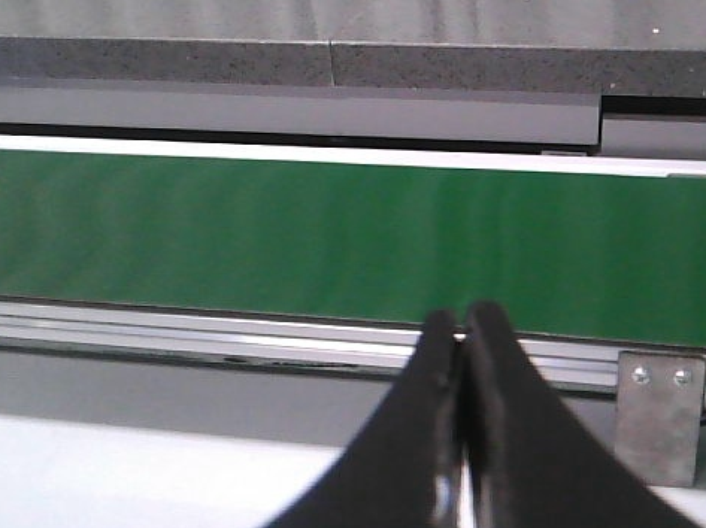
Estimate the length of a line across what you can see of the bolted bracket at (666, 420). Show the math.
Real size: about 3.3 cm
Endpoints: (615, 416), (698, 423)
Size in the image = sqrt((698 - 615)^2 + (423 - 416)^2) = 83 px
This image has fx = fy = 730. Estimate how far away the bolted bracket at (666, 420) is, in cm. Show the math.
Distance = focal length * real size / size in the image = 730 * 3.3 / 83 = 29.0 cm
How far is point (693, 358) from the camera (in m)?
0.291
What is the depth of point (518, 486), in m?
0.068
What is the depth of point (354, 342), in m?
0.318
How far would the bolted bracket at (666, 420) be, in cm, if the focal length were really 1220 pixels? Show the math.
Distance = focal length * real size / size in the image = 1220 * 3.3 / 83 = 48.5 cm
